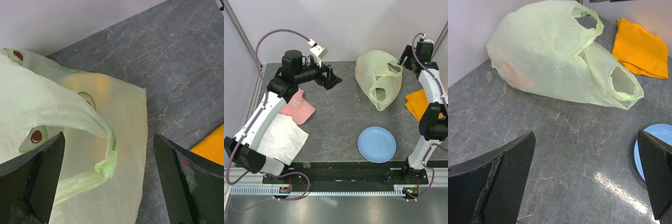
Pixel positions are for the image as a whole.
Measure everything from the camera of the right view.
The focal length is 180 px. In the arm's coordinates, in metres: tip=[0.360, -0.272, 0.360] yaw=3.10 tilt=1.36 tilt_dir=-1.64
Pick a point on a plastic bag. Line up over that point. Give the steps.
Plastic bag: pixel (552, 60)
Going straight down, the gripper lands at: (570, 184)
Offset right in the picture ≈ -0.056 m
Offset up in the picture ≈ 0.245 m
Picture right, in the arm's axes = (cos(yaw), sin(yaw)) = (cos(3.10), sin(3.10)) = (-0.999, 0.042)
Picture up, in the arm's axes = (-sin(yaw), cos(yaw)) = (-0.042, -0.999)
Move = offset right * picture right + offset up * picture up = -0.056 * (-0.999, 0.042) + 0.245 * (-0.042, -0.999) = (0.046, -0.247) m
Goal = tip + move = (0.360, -0.272) + (0.046, -0.247) = (0.406, -0.519) m
Distance to move = sqrt(0.046^2 + (-0.247)^2) = 0.251 m
Lined up already (within 0.02 m)? 0.251 >= 0.02, so no
